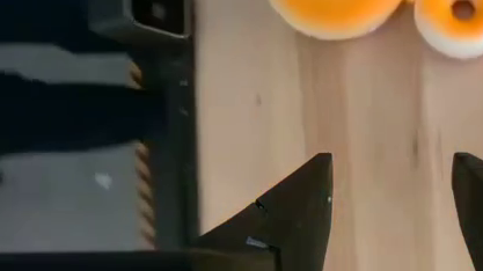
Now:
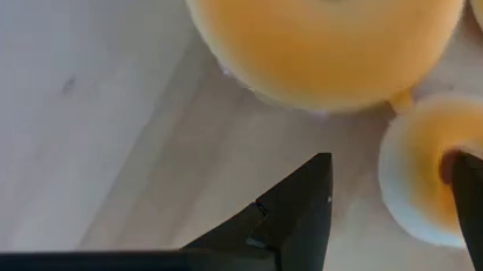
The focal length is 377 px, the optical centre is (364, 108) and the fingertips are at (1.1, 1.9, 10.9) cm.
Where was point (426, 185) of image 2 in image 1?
[452, 28]
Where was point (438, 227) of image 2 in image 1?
[474, 43]
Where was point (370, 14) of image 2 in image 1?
out of view
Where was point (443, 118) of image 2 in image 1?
out of view
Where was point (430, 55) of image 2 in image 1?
out of view
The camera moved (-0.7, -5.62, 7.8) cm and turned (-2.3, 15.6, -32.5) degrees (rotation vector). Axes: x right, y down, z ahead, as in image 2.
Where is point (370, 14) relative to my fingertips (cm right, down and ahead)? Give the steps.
In image 1: out of view, so can't triangulate
Depth ≈ 9.7 cm
Right of the camera = (x − centre x) × depth ÷ focal length = (370 − 364) × 9.7 ÷ 377 = 0.2 cm
Down from the camera = (y − centre y) × depth ÷ focal length = (14 − 108) × 9.7 ÷ 377 = -2.4 cm
Offset = (right, down, depth) − fingertips = (0.2, -2.4, 9.7) − (1.1, 1.9, 10.9) = (-0.9, -4.3, -1.2) cm
Would the fingertips close on that exact spot? no
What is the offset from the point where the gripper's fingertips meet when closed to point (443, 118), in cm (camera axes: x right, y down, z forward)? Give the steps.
In image 1: out of view, so can't triangulate
Depth ≈ 10.6 cm
Right of the camera = (x − centre x) × depth ÷ focal length = (443 − 364) × 10.6 ÷ 377 = 2.2 cm
Down from the camera = (y − centre y) × depth ÷ focal length = (118 − 108) × 10.6 ÷ 377 = 0.3 cm
Offset = (right, down, depth) − fingertips = (2.2, 0.3, 10.6) − (1.1, 1.9, 10.9) = (1.1, -1.6, -0.3) cm
Would the fingertips close on that exact spot? maybe
